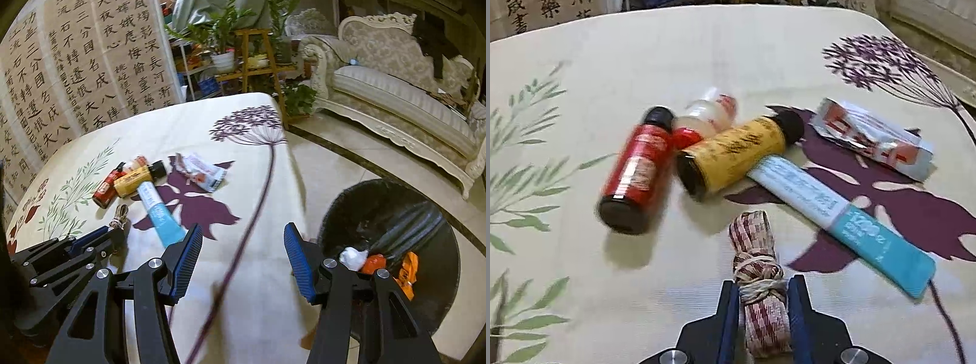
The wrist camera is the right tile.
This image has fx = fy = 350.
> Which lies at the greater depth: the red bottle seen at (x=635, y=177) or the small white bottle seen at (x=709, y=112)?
The small white bottle
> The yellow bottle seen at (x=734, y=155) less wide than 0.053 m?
Yes
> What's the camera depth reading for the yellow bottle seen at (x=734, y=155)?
0.154 m
